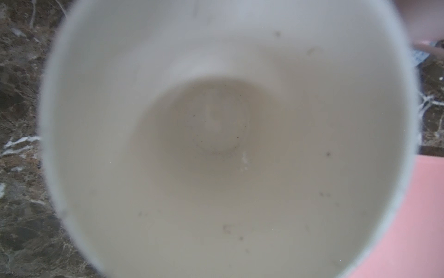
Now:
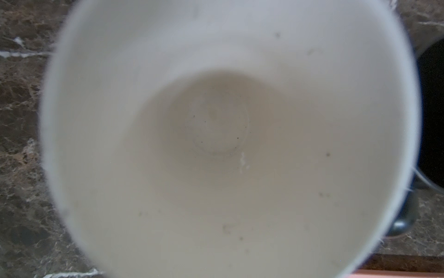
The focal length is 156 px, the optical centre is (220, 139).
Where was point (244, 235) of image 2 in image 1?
moved
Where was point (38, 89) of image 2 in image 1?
out of view
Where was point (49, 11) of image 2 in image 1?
out of view
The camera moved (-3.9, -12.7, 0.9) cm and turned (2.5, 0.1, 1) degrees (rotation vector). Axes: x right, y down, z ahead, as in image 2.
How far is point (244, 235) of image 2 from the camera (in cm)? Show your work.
In image 1: it moved, so can't triangulate
Depth by eye ≈ 5.5 cm
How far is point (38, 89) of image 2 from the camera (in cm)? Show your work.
In image 1: out of view, so can't triangulate
Depth by eye ≈ 16.9 cm
